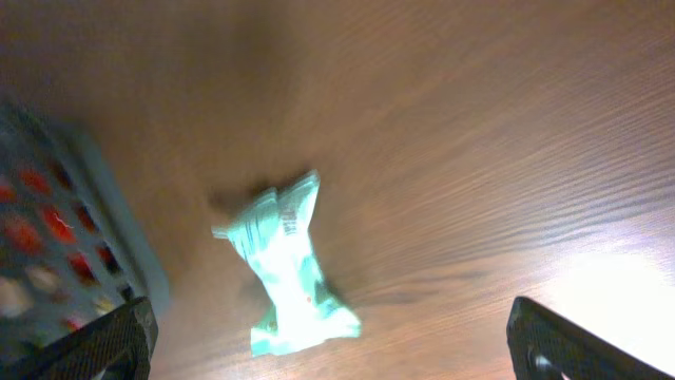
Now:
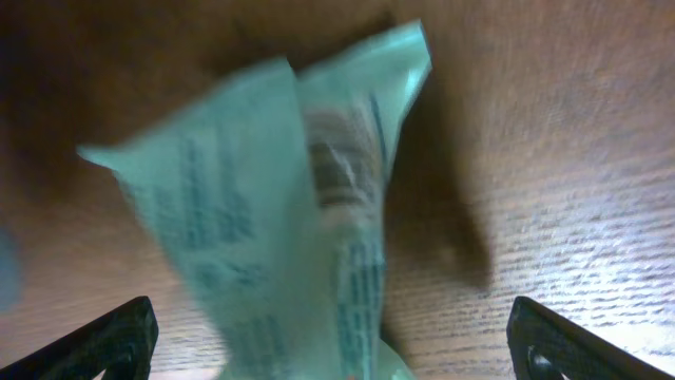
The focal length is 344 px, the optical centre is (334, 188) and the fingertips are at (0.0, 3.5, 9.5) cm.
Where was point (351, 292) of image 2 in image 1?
[301, 263]
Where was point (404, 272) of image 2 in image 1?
[330, 262]
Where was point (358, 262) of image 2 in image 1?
[303, 254]
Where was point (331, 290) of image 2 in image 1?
[295, 266]
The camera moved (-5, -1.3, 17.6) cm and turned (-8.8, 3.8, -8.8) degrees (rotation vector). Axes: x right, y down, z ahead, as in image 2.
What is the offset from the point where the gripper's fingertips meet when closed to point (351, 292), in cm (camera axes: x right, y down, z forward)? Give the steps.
Match in image 1: (301, 263)
Lens distortion: small
Corrected for the turn = (301, 263) rotated by (8.8, -3.8, 8.8) degrees = (272, 202)
Disparity in y = 202 - 292 = -90 px
Pixels from centre = 202 - 188 = 14 px
Depth = (focal length · move down - pixels from centre · move ahead) / disparity = (344 · (-1.3) - 14 · 17.6) / (-90) = (-447.2 - 246.4) / (-90) = -693.6 / (-90) = 7.7 cm
Right of the camera = (x - centre x) · depth / focal length = (351 - 334) · 7.7 / 344 = 0.4 cm
Down from the camera = (y - centre y) · depth / focal length = (292 - 188) · 7.7 / 344 = 2.3 cm
Offset = (right, down, depth) - fingertips = (0.4, 2.3, 7.7) - (0.0, 3.5, 9.5) = (0.4, -1.2, -1.8) cm
Between the fingers? maybe
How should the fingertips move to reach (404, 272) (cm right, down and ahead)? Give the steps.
Match in image 1: (330, 262)
Lens distortion: small
Corrected for the turn = (330, 262) rotated by (8.8, -3.8, 8.8) degrees = (300, 205)
Disparity in x = 300 - 404 = -104 px
Pixels from centre = 300 - 334 = -34 px
Depth = (focal length · move right - pixels from centre · move ahead) / disparity = (344 · (-5) - (-34) · 17.6) / (-104) = (-1720 - (-598.4)) / (-104) = -1121.6 / (-104) = 10.8 cm
Right of the camera = (x - centre x) · depth / focal length = (404 - 334) · 10.8 / 344 = 2.2 cm
Down from the camera = (y - centre y) · depth / focal length = (272 - 188) · 10.8 / 344 = 2.6 cm
Offset = (right, down, depth) - fingertips = (2.2, 2.6, 10.8) - (0.0, 3.5, 9.5) = (2.2, -0.9, 1.3) cm
Between the fingers? no
